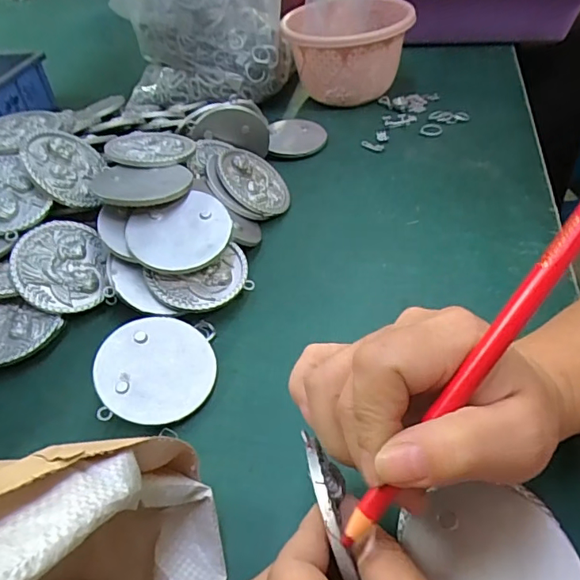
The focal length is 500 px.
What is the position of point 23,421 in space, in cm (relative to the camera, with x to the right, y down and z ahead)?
(-17.2, 8.5, 32.2)

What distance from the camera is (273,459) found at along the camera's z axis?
285 millimetres

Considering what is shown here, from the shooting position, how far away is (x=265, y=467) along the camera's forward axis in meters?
0.282

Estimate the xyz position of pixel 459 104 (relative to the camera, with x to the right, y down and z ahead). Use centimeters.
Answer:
(18.4, -20.2, 54.5)

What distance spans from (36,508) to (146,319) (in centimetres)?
19.3

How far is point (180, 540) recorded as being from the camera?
0.242 meters

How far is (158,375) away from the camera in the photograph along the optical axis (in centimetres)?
31.9

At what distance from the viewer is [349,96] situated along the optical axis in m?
0.579

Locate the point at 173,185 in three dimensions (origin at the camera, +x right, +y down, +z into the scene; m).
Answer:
(-0.087, -0.078, 0.374)

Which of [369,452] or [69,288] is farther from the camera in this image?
[69,288]

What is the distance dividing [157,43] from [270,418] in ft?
1.585

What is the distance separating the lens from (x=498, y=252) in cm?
38.4

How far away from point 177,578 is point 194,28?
54.9 cm

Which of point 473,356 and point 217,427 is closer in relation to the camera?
point 473,356

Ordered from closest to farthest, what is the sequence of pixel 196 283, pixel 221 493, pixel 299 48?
pixel 221 493 → pixel 196 283 → pixel 299 48

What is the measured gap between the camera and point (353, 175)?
493mm

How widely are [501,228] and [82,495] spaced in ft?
1.179

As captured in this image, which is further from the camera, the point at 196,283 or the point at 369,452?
the point at 196,283

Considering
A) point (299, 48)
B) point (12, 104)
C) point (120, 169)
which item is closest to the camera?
point (120, 169)

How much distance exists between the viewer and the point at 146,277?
0.359 metres

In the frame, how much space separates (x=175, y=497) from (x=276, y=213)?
273 millimetres

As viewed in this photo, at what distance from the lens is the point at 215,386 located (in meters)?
0.321

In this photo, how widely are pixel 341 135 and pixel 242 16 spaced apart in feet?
0.637
